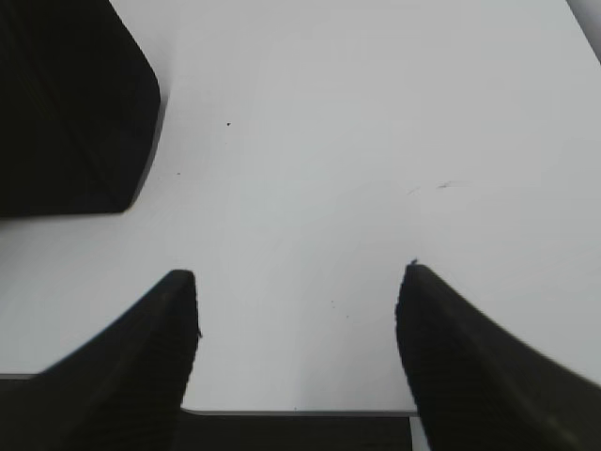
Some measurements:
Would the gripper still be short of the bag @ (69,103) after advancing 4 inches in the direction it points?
Yes.
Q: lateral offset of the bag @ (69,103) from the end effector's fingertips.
Left 160 millimeters.
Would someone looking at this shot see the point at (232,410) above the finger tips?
No.
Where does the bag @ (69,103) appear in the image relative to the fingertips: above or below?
Above.
